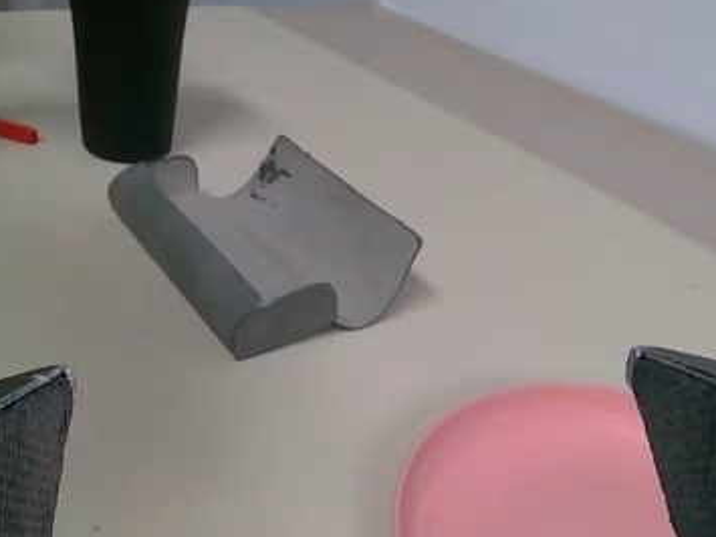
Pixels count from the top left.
[INFO] the surface at (295, 170) camera distance: 50 centimeters
[INFO] the surface at (103, 71) z-depth: 48 centimeters
[INFO] the surface at (212, 340) vs the surface at (63, 162) farther: The surface at (63, 162)
[INFO] camera-to-surface at (390, 445) distance: 34 centimeters
[INFO] more remote of the surface at (430, 491) and the surface at (93, 110): The surface at (93, 110)
